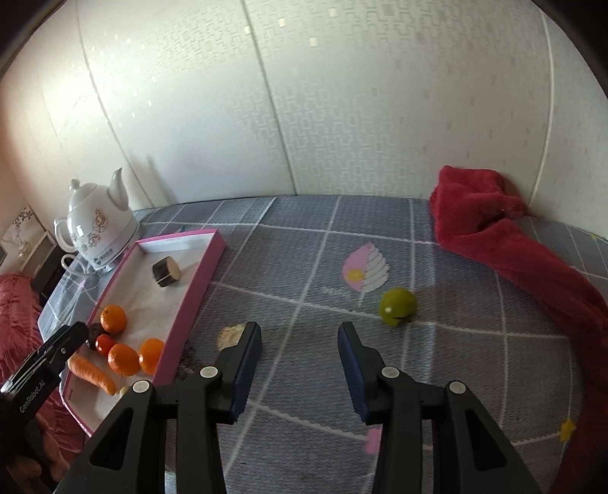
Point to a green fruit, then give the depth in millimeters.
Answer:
(397, 306), 171 millimeters

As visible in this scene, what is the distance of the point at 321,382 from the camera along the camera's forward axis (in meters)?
0.170

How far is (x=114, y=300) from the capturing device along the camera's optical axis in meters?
0.282

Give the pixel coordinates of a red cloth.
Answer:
(505, 243)

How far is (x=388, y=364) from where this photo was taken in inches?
6.56

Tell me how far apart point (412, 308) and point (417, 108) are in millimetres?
230

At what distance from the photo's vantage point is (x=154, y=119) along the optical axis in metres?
0.302

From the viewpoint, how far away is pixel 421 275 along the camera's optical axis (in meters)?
0.214

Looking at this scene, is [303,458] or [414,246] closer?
[303,458]

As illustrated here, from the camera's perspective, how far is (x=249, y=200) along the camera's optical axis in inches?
14.74

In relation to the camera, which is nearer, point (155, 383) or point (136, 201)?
point (155, 383)

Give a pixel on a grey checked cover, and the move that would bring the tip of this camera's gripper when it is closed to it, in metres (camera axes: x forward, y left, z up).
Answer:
[312, 247], offset (0.142, -0.014, 0.057)

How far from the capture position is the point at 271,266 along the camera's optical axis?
26.6 centimetres

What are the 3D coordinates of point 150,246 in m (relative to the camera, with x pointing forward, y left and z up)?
(0.335, 0.250, 0.031)

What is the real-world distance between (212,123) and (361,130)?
0.223 meters

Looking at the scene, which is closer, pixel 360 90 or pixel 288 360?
pixel 288 360

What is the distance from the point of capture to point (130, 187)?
0.462 meters

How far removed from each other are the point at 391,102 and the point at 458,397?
29.0cm

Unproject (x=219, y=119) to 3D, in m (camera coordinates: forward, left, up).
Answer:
(0.289, 0.121, 0.222)

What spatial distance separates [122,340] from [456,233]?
420 millimetres
